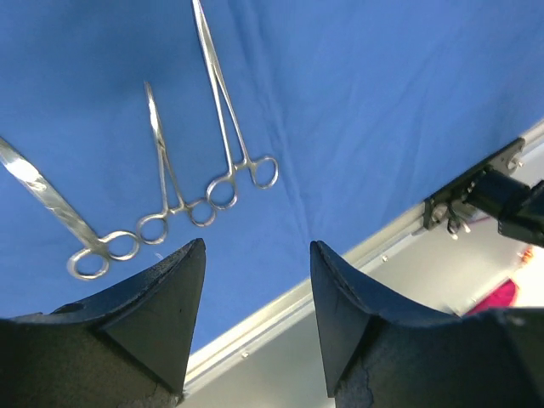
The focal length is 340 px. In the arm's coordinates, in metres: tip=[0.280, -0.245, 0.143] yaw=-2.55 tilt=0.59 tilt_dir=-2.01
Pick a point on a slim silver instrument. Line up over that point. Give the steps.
Slim silver instrument: pixel (15, 163)
Where the gripper would land: (178, 145)
Gap right in the image ≈ -0.098 m
Gap up in the image ≈ 0.009 m, after correcting for the viewing angle (in raw pixels, the point is below the landing spot)
Image right, in the arm's axes = (cos(yaw), sin(yaw)) = (cos(-2.55), sin(-2.55)) = (-0.830, -0.558)
Image up, in the arm's axes = (-sin(yaw), cos(yaw)) = (0.558, -0.830)
Move = gap right × image right + gap up × image up = -0.098 × (-0.830, -0.558) + 0.009 × (0.558, -0.830) = (0.086, 0.047) m
Target = tip + move = (0.280, -0.245) + (0.086, 0.047) = (0.366, -0.198) m
Distance to move = √(0.086² + 0.047²) = 0.098 m
Lined up to begin with (within 0.02 m)? 0.098 ≥ 0.02, so no
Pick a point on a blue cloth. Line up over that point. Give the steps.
Blue cloth: pixel (375, 99)
Where the gripper would land: (178, 145)
Gap right in the image ≈ 0.187 m
Gap up in the image ≈ 0.006 m
Image right, in the arm's axes = (cos(yaw), sin(yaw)) = (cos(-2.55), sin(-2.55)) = (-0.830, -0.558)
Image up, in the arm's axes = (-sin(yaw), cos(yaw)) = (0.558, -0.830)
Move = gap right × image right + gap up × image up = 0.187 × (-0.830, -0.558) + 0.006 × (0.558, -0.830) = (-0.152, -0.109) m
Target = tip + move = (0.280, -0.245) + (-0.152, -0.109) = (0.128, -0.354) m
Distance to move = √((-0.152)² + (-0.109)²) = 0.187 m
Lined up to begin with (within 0.02 m)? 0.187 ≥ 0.02, so no
